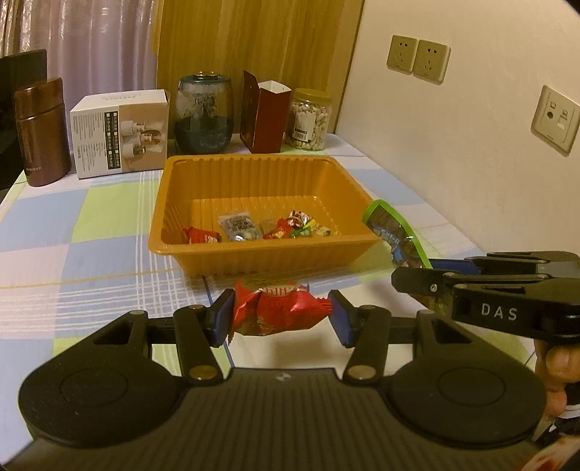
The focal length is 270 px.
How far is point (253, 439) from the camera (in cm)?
3.9
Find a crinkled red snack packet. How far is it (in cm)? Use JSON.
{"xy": [268, 309], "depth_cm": 13.5}
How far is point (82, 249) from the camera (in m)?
0.275
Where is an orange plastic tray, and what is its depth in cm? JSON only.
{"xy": [204, 188], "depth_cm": 39.6}
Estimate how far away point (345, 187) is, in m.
0.390
